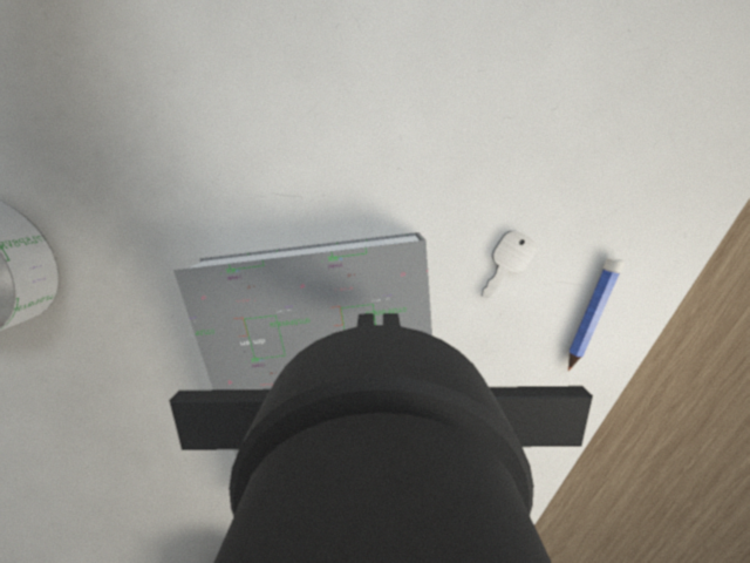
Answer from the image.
What lateral and vertical jog brings the TCP onto the line toward the key, in mm?
85 mm to the right and 27 mm up
To center the spot at (327, 215) on the gripper's axis, what sideways and vertical motion is required, in mm?
32 mm to the left and 54 mm up
In the end effector frame, what up/down move lines me up with the spot at (594, 65), in mm?
136 mm up
What would it take, sideways and vertically, for the arm to point at the spot at (264, 329), in mm?
69 mm to the left and 11 mm down
Determine if the pencil is positioned left of the end effector. Reply YES or NO.
NO
